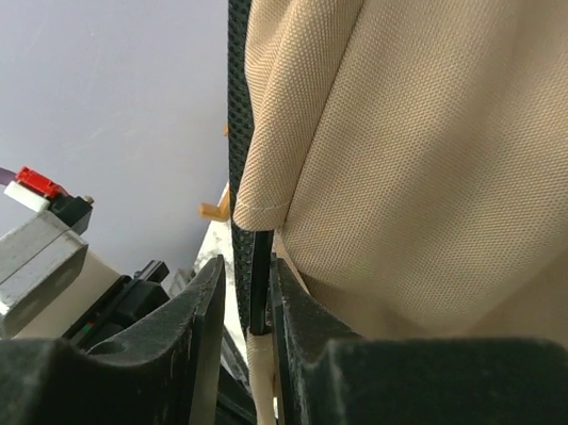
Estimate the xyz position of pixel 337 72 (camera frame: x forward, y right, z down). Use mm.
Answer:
(108, 14, -36)

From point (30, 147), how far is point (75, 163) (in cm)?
6.3

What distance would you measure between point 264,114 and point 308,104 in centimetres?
1.2

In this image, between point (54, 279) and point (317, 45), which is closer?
point (317, 45)

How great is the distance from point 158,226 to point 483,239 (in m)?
0.65

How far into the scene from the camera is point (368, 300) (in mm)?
142

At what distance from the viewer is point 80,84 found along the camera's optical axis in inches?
22.50

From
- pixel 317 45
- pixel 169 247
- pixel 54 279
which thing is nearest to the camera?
pixel 317 45

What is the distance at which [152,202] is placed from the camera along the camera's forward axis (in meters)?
0.69

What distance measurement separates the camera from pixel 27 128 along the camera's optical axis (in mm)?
562

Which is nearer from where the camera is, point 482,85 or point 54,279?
point 482,85

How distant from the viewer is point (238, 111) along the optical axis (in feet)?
0.52

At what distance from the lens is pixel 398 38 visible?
0.10m

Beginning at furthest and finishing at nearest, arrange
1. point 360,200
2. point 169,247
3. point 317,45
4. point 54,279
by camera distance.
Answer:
point 169,247
point 54,279
point 360,200
point 317,45

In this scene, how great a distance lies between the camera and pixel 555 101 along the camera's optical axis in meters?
0.10

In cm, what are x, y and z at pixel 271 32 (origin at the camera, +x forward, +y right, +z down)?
(11.5, -0.4, -5.0)

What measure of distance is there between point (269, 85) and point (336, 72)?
1.8 cm

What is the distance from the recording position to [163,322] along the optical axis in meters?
0.09

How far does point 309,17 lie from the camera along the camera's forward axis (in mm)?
98

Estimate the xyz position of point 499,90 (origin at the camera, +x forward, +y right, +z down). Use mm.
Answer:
(108, 55, -31)

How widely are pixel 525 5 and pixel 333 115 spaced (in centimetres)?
5.2

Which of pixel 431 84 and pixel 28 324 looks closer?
pixel 431 84

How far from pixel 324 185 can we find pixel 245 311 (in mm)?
55
